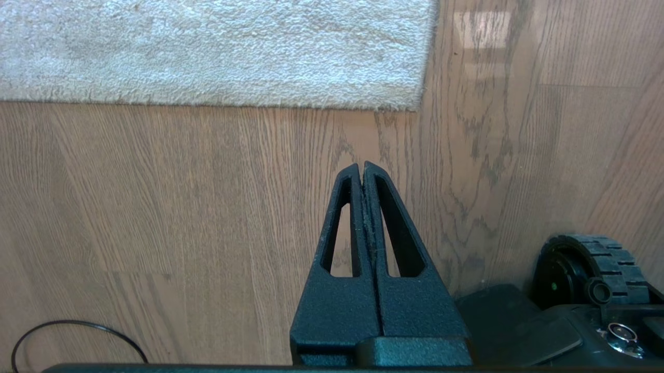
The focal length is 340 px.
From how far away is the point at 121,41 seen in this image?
40.2 centimetres

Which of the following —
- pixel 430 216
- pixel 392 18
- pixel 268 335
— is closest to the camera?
pixel 392 18

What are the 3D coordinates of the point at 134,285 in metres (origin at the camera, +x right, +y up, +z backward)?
(-0.345, -0.161, -0.582)

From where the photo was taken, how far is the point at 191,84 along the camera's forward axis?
422mm

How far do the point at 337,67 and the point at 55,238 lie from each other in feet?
1.757

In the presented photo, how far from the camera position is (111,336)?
25.03 inches

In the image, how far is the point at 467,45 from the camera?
1.319ft

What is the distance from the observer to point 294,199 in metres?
0.498

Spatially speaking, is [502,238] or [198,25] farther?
[502,238]

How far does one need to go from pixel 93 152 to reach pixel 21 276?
307mm

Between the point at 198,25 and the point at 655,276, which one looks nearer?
the point at 198,25

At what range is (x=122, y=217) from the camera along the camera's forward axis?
1.716 feet

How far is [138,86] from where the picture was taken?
42.5 cm

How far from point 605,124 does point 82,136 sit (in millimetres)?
713

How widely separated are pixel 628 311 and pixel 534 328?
0.096 metres

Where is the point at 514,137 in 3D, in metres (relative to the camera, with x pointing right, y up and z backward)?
(0.247, 0.076, -0.448)

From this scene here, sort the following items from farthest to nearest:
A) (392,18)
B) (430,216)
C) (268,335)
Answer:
(268,335) → (430,216) → (392,18)

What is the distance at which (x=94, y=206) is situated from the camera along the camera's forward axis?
1.696 ft

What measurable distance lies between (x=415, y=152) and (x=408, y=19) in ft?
0.546

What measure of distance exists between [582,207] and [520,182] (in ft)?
0.354

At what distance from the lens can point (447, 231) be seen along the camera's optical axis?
0.513m

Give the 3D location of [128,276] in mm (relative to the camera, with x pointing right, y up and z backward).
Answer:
(-350, -144, -575)

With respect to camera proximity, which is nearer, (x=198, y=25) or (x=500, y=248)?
(x=198, y=25)
